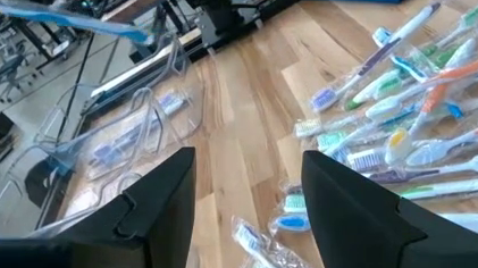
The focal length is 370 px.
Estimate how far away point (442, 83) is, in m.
0.329
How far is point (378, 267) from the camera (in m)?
0.066
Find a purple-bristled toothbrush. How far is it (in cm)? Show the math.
Position in the image: (327, 95)
Edge pixels: (312, 108), (440, 7)
Span in the image = √((440 - 312)² + (108 - 7)²) = 163 px
Actual span ≈ 20.9 cm
Distance from the camera = focal length · actual span / span in the image = 370 · 20.9 / 163 = 47.4 cm
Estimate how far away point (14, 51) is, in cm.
536.3
